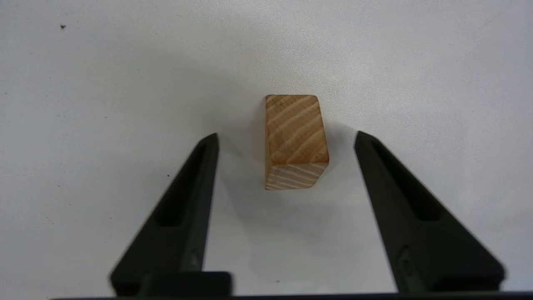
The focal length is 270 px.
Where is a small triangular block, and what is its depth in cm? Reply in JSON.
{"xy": [295, 142], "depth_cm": 11.7}
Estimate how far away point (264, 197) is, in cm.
14.3
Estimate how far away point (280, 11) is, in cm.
11.5
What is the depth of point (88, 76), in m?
0.115
